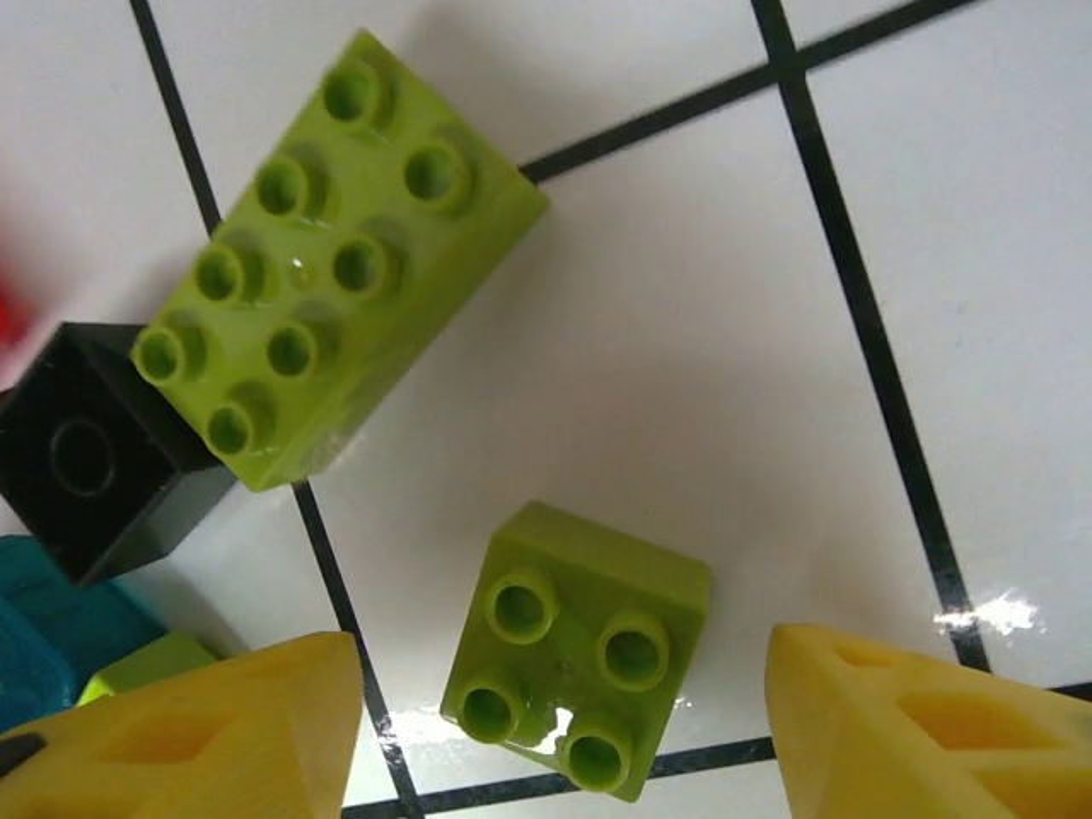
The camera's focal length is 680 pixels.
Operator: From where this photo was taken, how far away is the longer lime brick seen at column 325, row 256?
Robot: I'd estimate 0.097 meters.
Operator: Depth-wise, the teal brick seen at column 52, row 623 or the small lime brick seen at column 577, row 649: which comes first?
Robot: The small lime brick is closer.
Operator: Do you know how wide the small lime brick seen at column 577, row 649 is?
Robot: Roughly 0.031 meters.
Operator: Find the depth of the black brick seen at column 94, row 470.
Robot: That's 0.109 meters.
